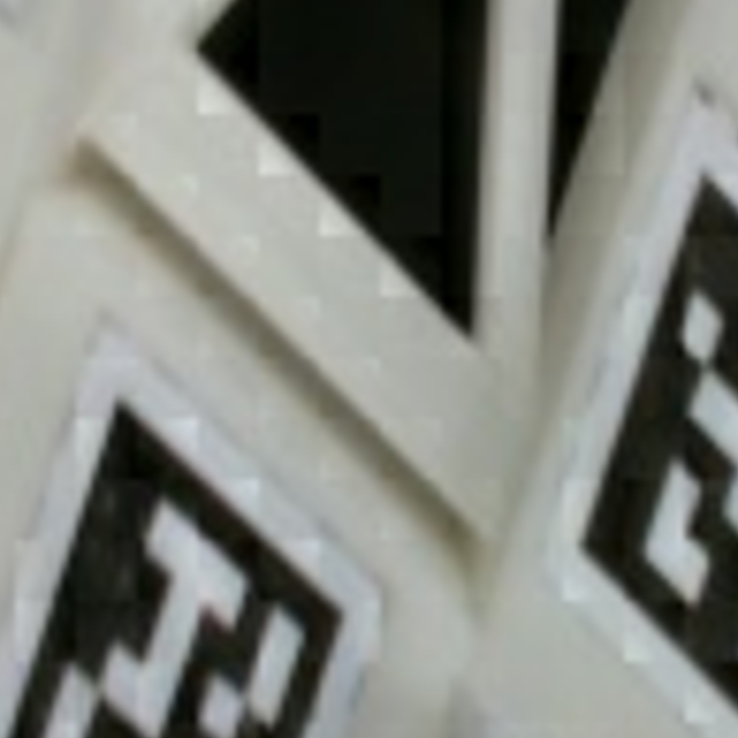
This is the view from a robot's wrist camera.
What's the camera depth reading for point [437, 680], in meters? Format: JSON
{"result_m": 0.102}

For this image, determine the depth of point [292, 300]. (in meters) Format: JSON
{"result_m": 0.108}

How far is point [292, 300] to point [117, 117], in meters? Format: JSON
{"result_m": 0.017}

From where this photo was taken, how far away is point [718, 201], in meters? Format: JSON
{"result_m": 0.100}

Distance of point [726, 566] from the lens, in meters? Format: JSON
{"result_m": 0.102}

